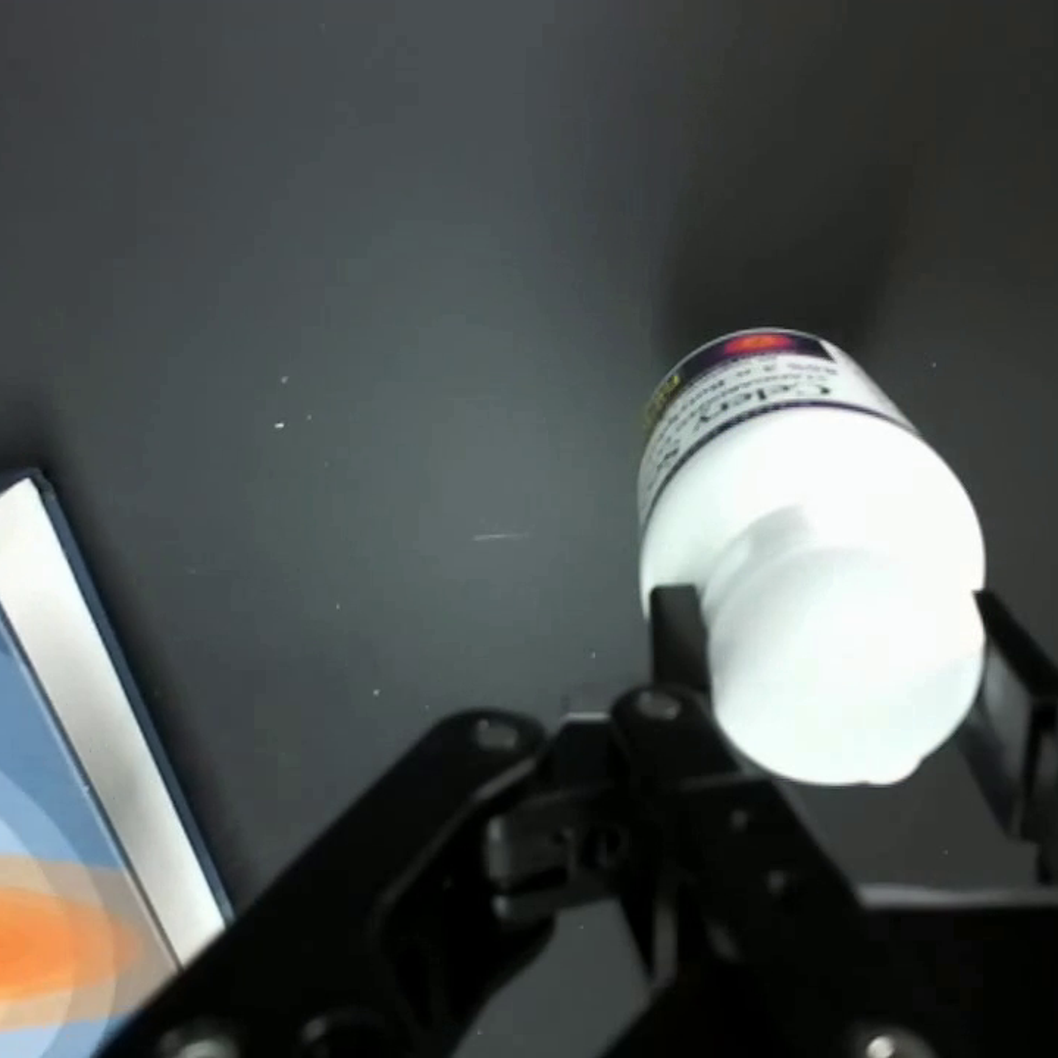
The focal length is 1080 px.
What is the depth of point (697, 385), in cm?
22.1
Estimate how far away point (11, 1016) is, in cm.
31.4
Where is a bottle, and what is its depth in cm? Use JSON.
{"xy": [803, 504], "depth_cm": 16.7}
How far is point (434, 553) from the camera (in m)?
0.305
